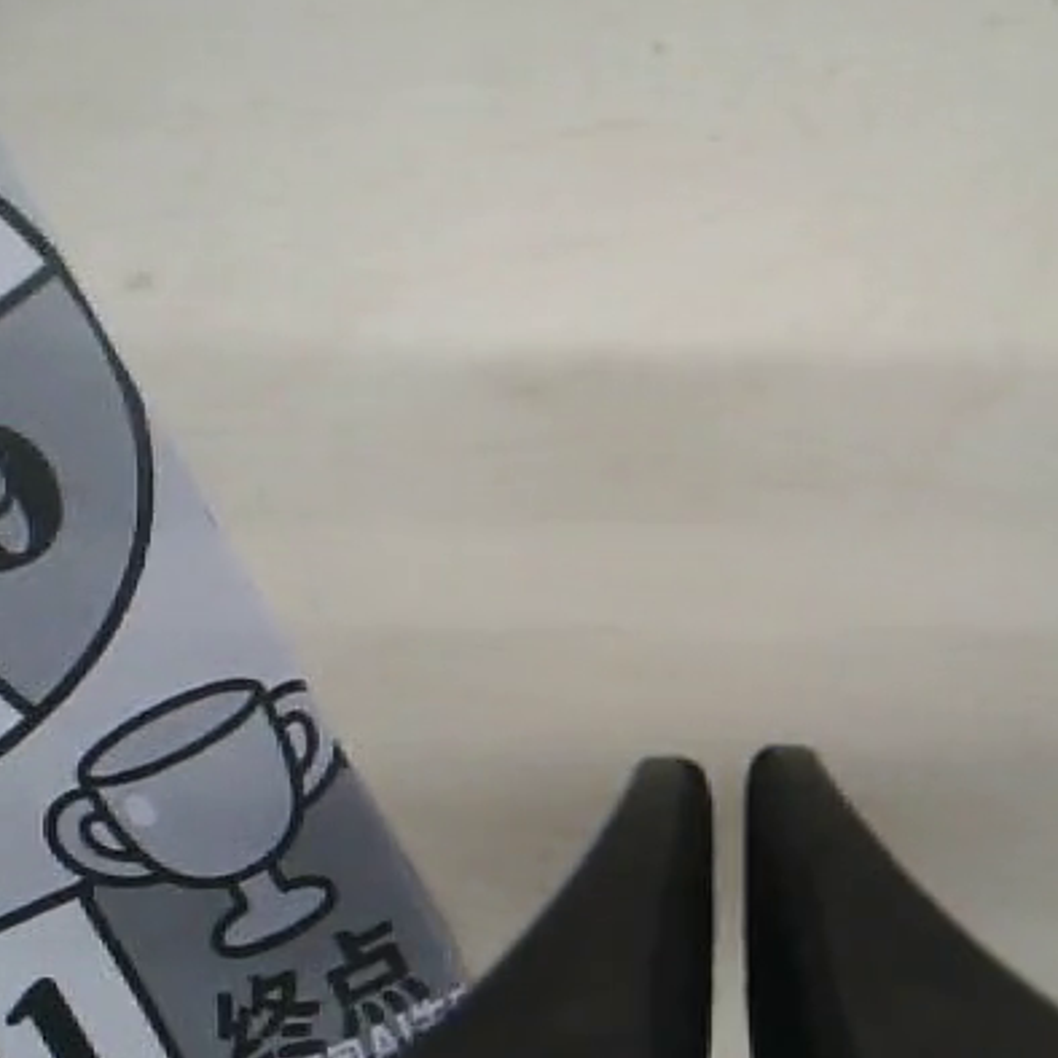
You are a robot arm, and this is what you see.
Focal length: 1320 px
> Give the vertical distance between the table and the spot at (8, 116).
0.0 cm
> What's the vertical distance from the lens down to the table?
21.0 cm
